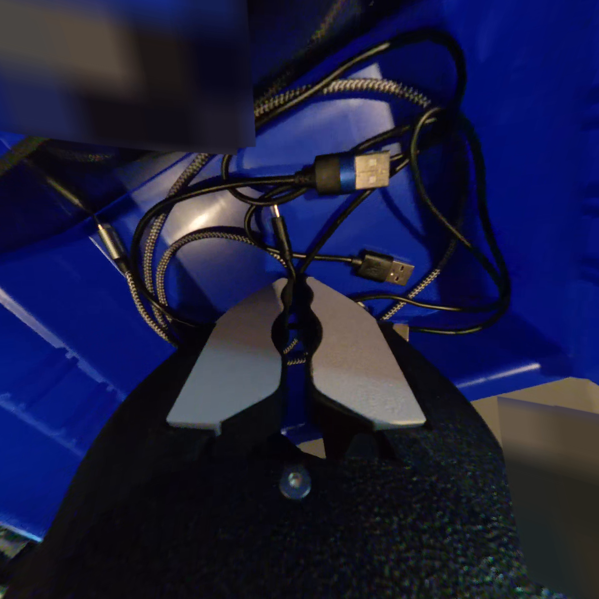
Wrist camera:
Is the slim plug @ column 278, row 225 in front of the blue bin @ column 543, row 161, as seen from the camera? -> no
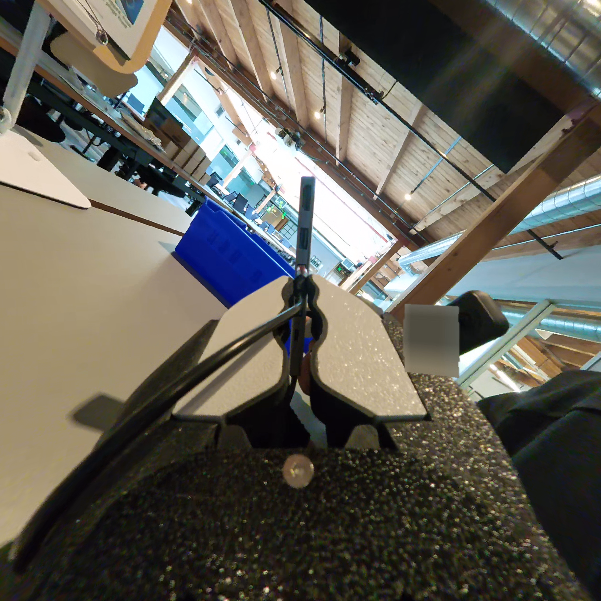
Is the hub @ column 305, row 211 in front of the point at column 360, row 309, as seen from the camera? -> no
